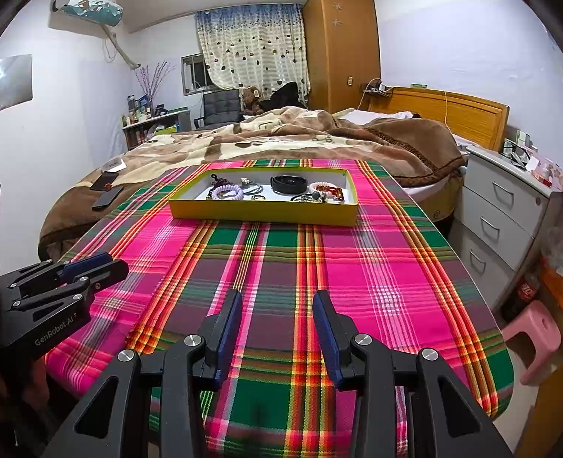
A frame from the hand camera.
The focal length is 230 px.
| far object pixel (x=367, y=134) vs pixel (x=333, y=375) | Pixel (x=367, y=134). |
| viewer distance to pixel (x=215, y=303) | 7.7 inches. |
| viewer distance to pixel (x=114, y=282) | 5.9 inches. |
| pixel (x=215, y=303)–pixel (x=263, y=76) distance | 113.0 inches. |
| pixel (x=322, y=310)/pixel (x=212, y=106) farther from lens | Pixel (x=212, y=106). |
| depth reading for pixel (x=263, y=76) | 91.4 inches. |
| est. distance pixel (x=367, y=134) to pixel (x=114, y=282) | 45.9 inches. |
